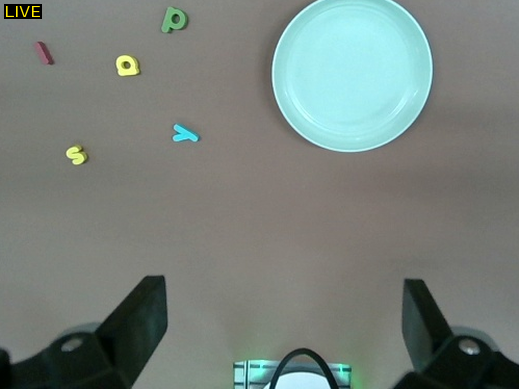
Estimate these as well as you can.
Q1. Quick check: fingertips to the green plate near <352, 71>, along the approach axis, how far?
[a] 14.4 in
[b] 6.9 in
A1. a

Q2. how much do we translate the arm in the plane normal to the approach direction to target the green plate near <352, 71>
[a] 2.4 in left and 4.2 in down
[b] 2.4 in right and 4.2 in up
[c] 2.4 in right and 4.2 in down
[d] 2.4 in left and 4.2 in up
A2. b

